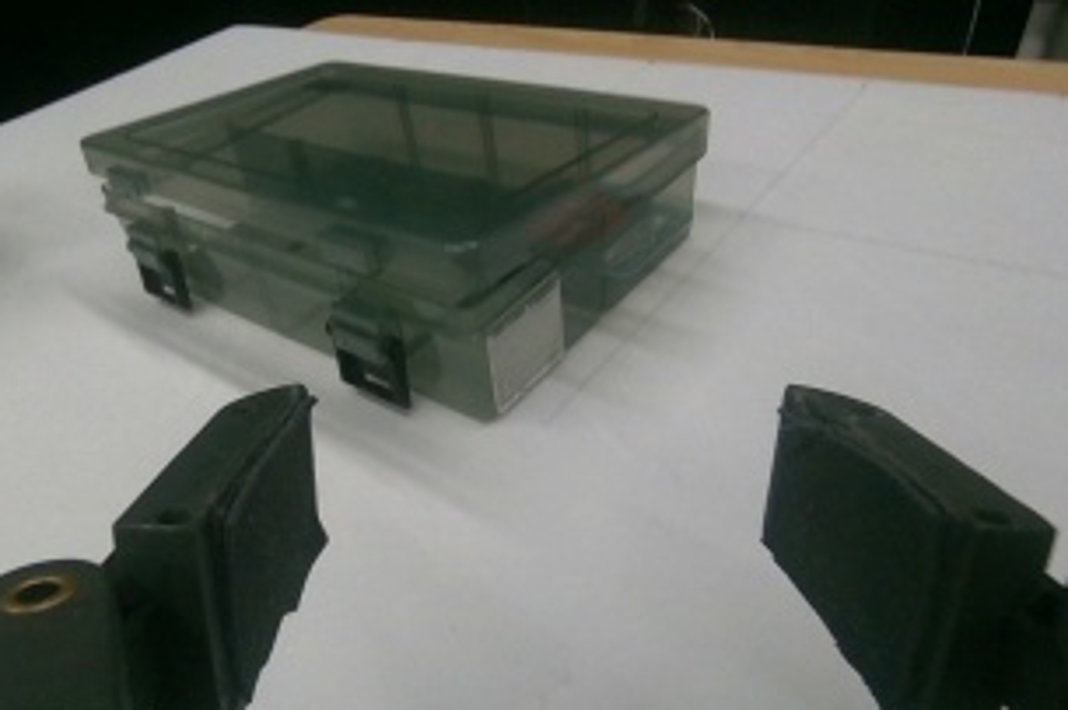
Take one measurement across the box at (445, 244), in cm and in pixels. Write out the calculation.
Actual size ≈ 20.9 cm
Opposite edges: (106, 203), (648, 269)
Size in pixels = √((648 − 106)² + (269 − 203)²) = 546 px
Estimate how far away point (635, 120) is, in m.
0.274
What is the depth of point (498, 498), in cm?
20.3
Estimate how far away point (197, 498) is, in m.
0.073
